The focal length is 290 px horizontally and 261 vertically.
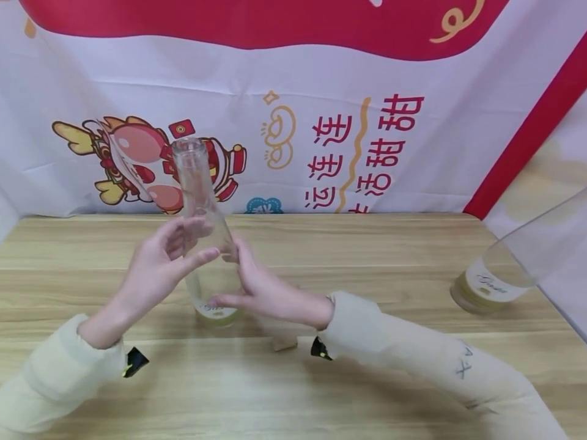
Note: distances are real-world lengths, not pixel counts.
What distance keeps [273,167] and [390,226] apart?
29.7 centimetres

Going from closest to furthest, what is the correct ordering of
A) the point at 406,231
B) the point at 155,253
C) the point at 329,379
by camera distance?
the point at 155,253, the point at 329,379, the point at 406,231

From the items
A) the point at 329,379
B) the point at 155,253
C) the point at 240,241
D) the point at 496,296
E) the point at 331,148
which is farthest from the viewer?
the point at 331,148

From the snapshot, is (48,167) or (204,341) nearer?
(204,341)

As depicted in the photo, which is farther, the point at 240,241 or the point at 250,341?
the point at 250,341

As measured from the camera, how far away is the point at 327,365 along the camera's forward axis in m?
0.432

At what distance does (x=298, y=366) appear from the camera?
427mm

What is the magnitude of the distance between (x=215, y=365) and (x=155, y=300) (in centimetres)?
20.3

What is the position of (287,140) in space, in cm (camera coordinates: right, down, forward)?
(-1.2, -16.7, 55.3)

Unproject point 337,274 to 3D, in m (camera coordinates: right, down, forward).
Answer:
(0.078, 0.111, 0.548)

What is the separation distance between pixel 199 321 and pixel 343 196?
1.339ft

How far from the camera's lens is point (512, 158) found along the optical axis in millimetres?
619

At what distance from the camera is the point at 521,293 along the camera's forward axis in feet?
1.551

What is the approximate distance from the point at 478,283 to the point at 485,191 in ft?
0.957

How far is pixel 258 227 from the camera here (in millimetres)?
621

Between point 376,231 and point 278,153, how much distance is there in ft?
0.919

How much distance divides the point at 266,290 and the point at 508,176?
586 millimetres

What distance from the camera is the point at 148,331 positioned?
43.5cm

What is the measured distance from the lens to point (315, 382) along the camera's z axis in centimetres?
41.6

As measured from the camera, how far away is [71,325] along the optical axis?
257mm

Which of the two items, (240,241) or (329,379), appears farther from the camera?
(329,379)

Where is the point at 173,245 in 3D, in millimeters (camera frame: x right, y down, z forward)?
(-137, 32, 323)

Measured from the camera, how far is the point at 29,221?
1.844 ft
